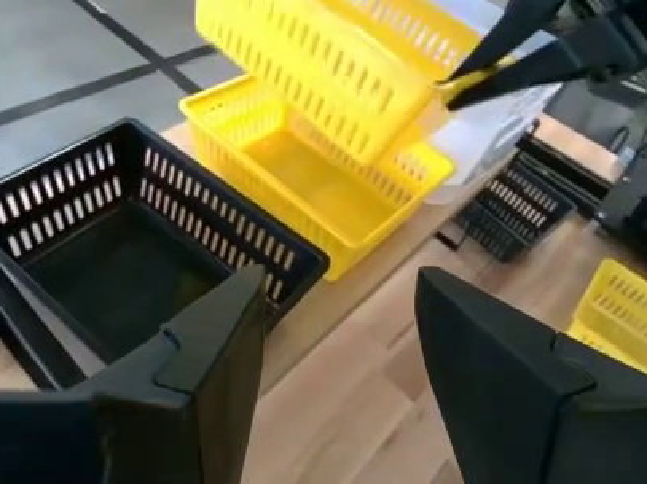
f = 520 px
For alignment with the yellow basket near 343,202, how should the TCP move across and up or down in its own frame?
right 1.9 centimetres; down 7.7 centimetres

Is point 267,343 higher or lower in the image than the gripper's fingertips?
lower

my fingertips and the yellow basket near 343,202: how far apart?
27.7 centimetres

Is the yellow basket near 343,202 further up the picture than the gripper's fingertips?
yes

